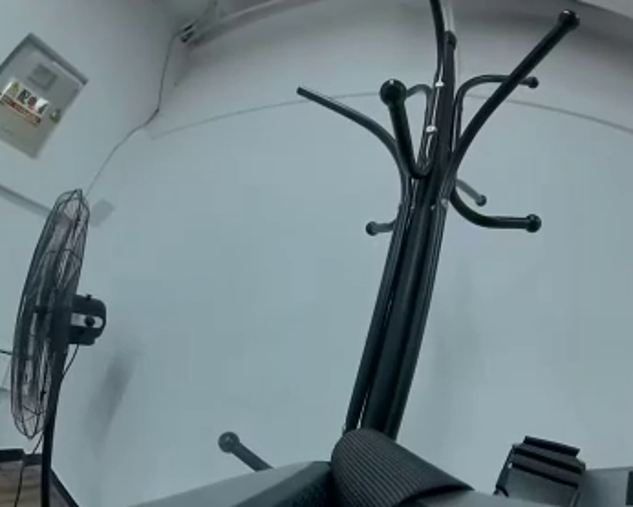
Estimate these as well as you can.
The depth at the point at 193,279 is one hundred centimetres.
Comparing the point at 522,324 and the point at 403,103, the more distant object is the point at 522,324.
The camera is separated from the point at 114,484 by seventy-five centimetres.
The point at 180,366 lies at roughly eighty-five centimetres from the camera.
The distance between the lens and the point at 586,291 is fifty-four centimetres.
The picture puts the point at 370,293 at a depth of seventy-three centimetres.
